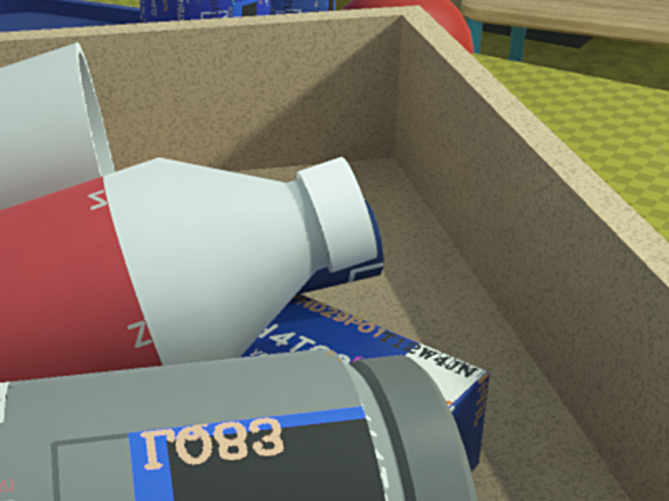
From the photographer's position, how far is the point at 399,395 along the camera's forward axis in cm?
23.5

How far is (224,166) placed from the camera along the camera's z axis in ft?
1.69

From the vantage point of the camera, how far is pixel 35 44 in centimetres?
46.4

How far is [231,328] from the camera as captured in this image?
0.28 meters

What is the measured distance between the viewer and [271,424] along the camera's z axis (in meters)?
0.22

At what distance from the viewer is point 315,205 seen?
0.957 ft
